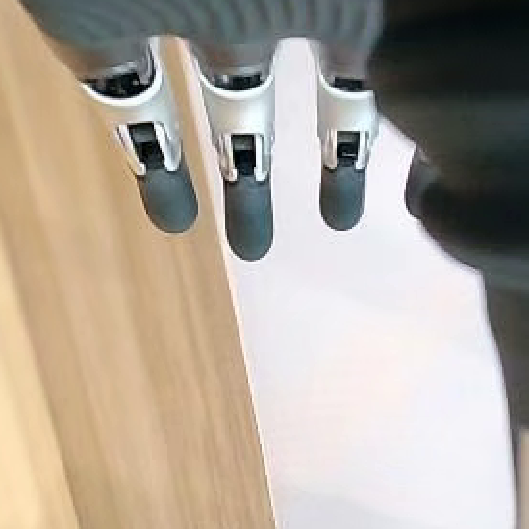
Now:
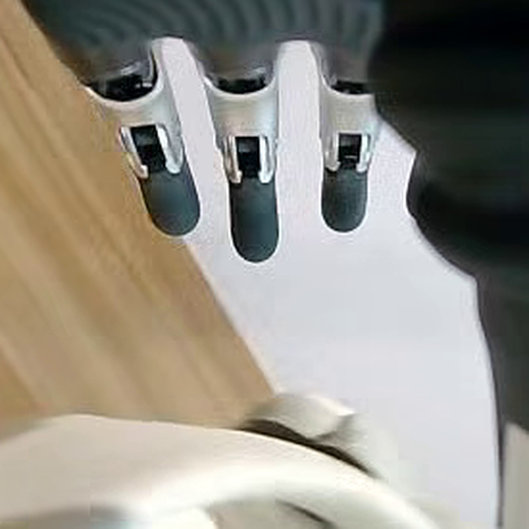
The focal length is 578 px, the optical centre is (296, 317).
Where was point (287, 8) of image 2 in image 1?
on the gripper
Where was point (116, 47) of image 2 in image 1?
on the gripper
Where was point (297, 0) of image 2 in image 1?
on the gripper
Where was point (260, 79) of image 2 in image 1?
on the gripper
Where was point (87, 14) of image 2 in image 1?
on the gripper
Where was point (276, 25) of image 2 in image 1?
on the gripper
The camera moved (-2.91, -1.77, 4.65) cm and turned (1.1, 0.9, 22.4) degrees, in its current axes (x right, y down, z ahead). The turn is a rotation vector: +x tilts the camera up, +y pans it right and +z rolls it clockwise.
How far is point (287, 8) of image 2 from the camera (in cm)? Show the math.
In image 1: it moves with the camera, so can't triangulate
Depth ≈ 7.0 cm
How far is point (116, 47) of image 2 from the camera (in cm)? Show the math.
In image 1: it moves with the camera, so can't triangulate
Depth ≈ 8.2 cm
